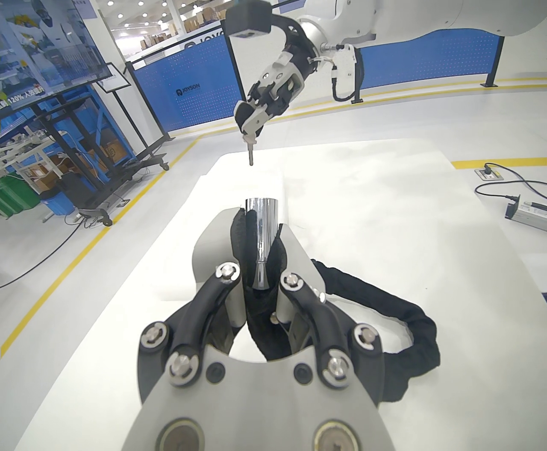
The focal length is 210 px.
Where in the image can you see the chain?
[385, 307]

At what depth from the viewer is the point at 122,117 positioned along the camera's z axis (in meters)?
2.663

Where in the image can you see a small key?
(250,152)

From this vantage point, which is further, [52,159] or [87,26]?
[87,26]

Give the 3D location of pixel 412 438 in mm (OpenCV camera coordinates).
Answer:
(132, 183, 158)

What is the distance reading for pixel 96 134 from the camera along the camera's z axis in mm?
2301

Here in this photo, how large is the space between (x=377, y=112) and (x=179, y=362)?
275.1 cm

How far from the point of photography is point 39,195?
221.7 cm

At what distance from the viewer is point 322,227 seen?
36.0 centimetres

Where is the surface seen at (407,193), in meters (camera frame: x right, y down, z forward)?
(0.274, -0.067, 0.374)

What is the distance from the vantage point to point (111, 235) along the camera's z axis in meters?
1.700

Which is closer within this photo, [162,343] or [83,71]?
[162,343]

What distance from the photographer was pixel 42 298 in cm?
133.4

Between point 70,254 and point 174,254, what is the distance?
6.465 feet

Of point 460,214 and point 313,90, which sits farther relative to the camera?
point 313,90

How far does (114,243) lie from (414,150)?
1.929 metres

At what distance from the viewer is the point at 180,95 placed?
289.0 cm

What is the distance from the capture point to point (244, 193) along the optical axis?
440 mm

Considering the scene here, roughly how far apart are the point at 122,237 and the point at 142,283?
1570 millimetres
